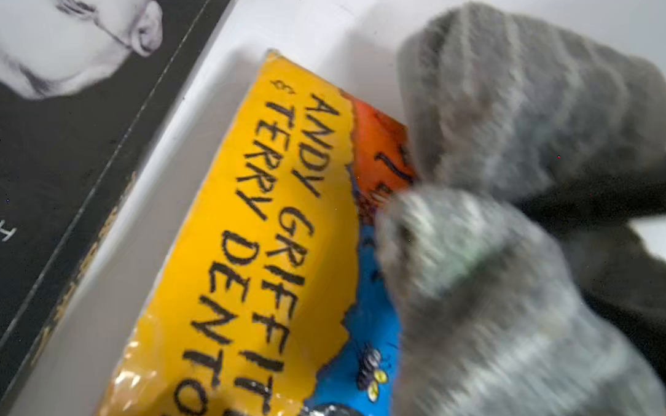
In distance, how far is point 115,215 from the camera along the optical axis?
0.341ft

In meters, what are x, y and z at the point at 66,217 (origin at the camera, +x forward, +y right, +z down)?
(0.094, -0.068, 0.002)

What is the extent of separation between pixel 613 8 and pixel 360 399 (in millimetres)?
264

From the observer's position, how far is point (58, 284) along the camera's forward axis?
0.09 metres

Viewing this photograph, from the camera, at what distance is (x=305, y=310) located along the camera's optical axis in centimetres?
10.8

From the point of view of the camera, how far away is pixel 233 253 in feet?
0.34

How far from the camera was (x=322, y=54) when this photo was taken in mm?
165

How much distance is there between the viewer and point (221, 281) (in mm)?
100

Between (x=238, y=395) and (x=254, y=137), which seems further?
(x=254, y=137)

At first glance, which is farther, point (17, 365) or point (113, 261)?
point (113, 261)

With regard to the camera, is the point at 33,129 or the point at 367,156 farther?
the point at 367,156

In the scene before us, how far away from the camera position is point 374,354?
0.11 m

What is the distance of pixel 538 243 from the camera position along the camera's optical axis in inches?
3.65

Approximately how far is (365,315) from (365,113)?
0.205ft

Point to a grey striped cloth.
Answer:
[509, 344]

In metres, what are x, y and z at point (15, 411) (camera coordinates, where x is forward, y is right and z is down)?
(0.085, -0.077, 0.047)

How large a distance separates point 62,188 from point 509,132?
0.365 ft

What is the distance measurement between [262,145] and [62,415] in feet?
0.28
